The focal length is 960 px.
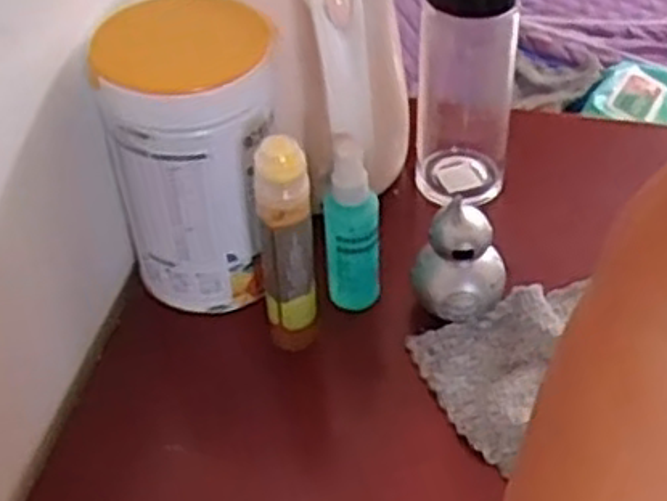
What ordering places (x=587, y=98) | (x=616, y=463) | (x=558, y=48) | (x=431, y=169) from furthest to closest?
(x=558, y=48)
(x=587, y=98)
(x=431, y=169)
(x=616, y=463)

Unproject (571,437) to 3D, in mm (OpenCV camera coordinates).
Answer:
(86, 68, 347)

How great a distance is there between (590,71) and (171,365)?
2.774ft

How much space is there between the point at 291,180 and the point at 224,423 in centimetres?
17.6

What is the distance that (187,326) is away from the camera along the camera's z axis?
67.4cm

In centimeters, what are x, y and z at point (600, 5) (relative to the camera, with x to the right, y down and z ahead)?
(43.3, -39.8, 152.7)

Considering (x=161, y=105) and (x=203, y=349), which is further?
(x=203, y=349)

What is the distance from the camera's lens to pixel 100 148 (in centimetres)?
62.5

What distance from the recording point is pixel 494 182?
2.460 ft

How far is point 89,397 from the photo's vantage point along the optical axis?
635mm

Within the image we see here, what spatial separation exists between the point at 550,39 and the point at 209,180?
0.92m

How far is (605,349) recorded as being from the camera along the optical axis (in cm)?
33.9

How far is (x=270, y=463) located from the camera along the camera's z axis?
604 millimetres

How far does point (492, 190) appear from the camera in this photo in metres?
0.75

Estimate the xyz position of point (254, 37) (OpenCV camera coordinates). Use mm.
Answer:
(-51, -139, 629)

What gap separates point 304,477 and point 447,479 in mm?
88

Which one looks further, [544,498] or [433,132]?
[433,132]

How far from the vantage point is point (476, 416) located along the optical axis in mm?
590

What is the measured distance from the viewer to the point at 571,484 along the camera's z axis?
0.35 m

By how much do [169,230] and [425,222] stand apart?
0.20m

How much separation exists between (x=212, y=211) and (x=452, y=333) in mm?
177

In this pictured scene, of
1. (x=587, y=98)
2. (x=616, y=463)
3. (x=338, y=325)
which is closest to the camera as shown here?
(x=616, y=463)

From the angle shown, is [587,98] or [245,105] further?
[587,98]
